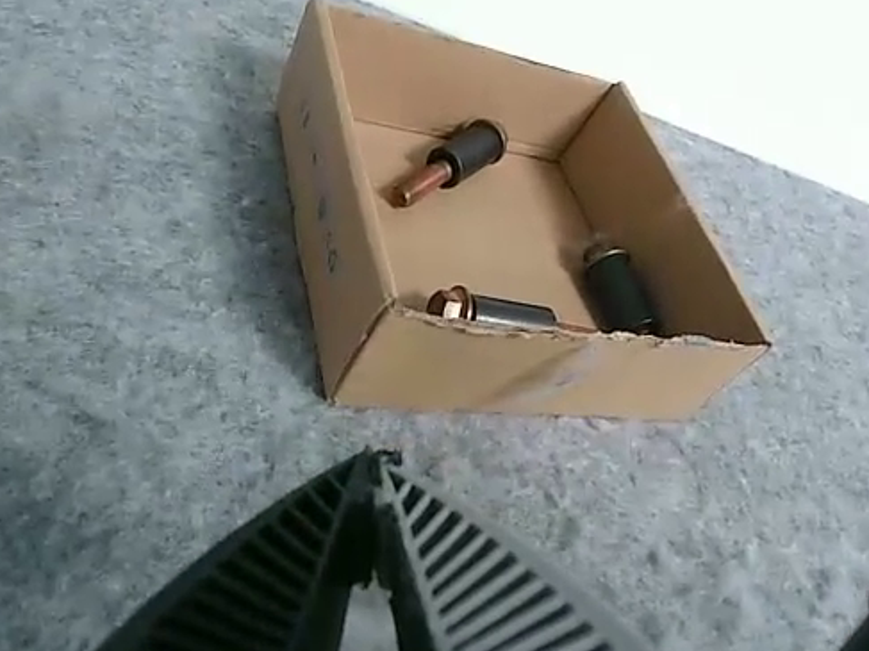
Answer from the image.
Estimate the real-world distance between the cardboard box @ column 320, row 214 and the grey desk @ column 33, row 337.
Around 9.5 centimeters.
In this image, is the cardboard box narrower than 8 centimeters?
No.
